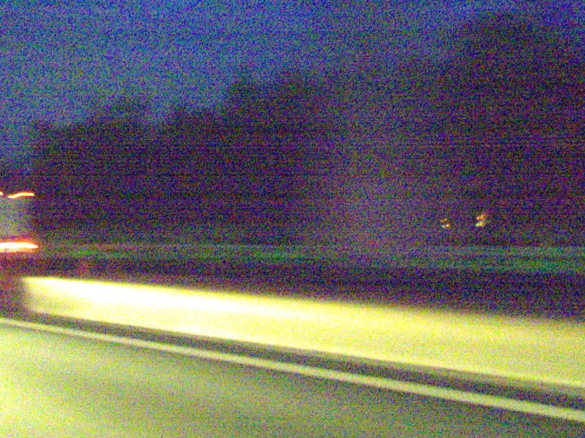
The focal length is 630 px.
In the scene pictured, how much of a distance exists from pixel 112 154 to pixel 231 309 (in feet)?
139

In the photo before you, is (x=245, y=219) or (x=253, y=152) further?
(x=245, y=219)

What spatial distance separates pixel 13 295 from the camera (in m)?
12.5

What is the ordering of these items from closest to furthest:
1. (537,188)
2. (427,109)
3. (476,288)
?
1. (476,288)
2. (537,188)
3. (427,109)

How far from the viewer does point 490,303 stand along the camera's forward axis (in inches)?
273

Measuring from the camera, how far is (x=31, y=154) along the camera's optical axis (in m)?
54.1

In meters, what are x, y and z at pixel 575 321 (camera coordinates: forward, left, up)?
(6.44, -2.73, -0.97)

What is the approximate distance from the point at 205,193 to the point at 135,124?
12678 millimetres

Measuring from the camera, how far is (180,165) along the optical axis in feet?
150

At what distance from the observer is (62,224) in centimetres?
5243

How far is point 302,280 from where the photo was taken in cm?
847

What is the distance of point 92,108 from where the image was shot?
179ft

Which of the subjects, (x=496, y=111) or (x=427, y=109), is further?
(x=427, y=109)

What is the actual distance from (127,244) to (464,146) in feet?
80.3

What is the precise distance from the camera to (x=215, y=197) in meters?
40.8

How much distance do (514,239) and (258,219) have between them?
1543 cm

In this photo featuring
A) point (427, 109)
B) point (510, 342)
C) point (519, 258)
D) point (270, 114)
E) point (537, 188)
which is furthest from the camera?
point (270, 114)

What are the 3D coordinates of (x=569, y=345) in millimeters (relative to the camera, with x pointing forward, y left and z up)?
(6448, -2671, -1207)

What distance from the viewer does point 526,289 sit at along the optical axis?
275 inches

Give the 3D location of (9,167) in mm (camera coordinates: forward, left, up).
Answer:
(68406, 32151, 5689)

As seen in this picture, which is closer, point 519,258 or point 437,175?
point 519,258

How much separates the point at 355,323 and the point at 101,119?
5088 cm

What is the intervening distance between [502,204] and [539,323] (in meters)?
26.2
